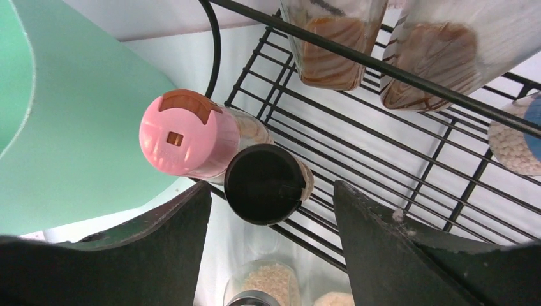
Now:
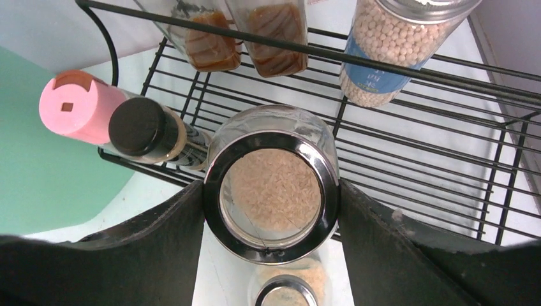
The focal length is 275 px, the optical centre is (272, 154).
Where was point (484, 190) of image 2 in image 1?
out of view
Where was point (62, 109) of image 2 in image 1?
[168, 140]
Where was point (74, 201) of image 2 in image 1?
[133, 193]
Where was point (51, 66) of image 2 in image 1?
[120, 32]
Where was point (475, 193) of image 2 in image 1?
out of view
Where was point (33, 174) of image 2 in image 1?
[104, 174]
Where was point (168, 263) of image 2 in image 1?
on the gripper
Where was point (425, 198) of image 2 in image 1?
hidden
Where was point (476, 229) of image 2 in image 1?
out of view
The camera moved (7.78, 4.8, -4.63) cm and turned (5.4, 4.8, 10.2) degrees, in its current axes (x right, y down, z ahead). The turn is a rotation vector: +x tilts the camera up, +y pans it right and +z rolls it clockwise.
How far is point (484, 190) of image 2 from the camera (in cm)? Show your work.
Same point in image 1: out of view, so can't triangulate
Estimated depth ≈ 36.2 cm
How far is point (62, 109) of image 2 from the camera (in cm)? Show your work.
Same point in image 1: (168, 140)
Lens distortion: small
Corrected for the turn = (168, 140) rotated by (-5.4, -4.8, -10.2) degrees = (142, 187)
Parallax in x = 142 - 62 = 80 px
Pixels from centre = 142 - 272 = -130 px
Depth = (focal length × move right - pixels from centre × move ahead) / parallax = (275 × 7.78 - (-130) × (-4.63)) / 80 = (2139.5 - 601.9) / 80 = 1537.6 / 80 = 19.2 cm
